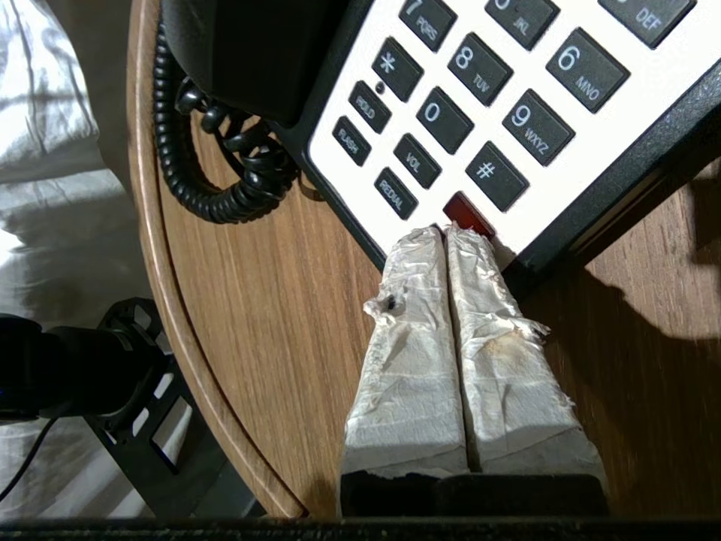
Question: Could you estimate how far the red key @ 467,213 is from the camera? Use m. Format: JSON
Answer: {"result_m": 0.123}

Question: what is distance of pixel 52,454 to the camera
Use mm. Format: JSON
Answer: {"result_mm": 721}

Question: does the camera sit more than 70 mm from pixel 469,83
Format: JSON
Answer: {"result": true}

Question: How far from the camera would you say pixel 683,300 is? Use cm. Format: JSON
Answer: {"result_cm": 12.4}

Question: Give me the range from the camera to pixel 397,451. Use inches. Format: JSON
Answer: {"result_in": 2.9}

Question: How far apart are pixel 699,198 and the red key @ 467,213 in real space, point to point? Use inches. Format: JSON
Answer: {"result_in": 2.4}

